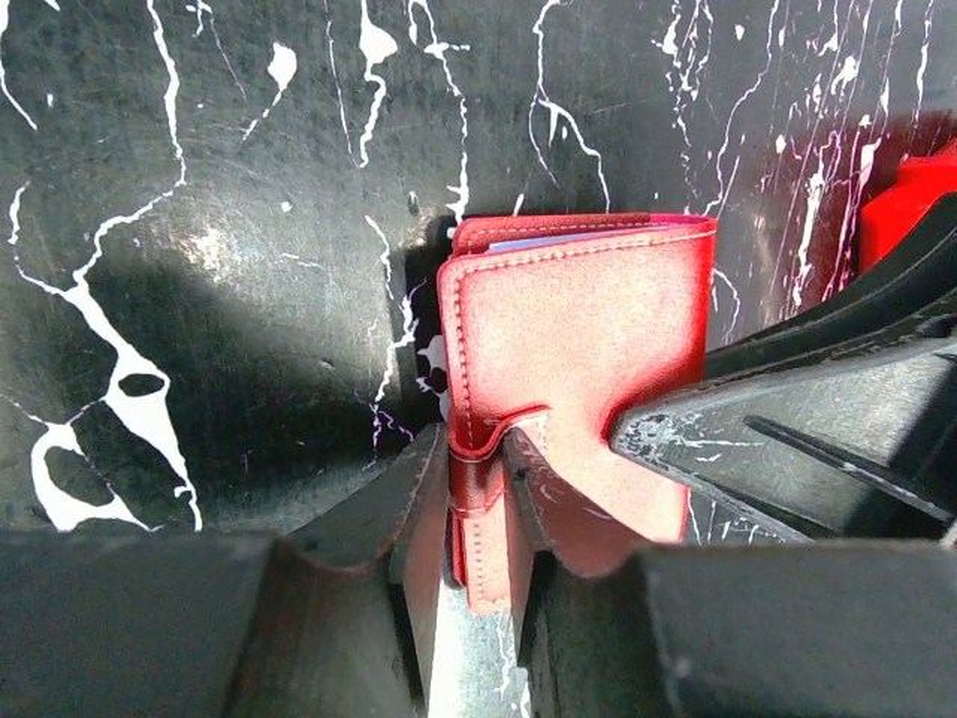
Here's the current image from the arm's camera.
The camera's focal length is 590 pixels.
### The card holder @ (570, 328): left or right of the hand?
right

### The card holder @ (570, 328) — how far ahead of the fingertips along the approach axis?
about 20 mm

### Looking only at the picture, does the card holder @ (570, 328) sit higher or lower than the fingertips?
higher

